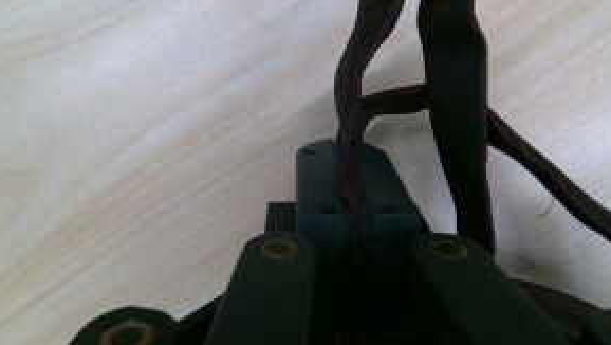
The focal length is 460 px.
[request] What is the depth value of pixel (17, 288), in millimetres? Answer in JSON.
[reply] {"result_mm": 120}
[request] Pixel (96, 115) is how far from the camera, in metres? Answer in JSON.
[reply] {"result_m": 0.116}
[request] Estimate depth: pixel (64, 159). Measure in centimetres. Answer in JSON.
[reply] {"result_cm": 11.7}
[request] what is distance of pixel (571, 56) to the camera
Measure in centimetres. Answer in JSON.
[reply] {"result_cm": 11.0}
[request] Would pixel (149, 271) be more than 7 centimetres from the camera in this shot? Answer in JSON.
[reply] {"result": true}
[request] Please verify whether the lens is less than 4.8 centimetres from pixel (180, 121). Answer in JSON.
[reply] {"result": false}
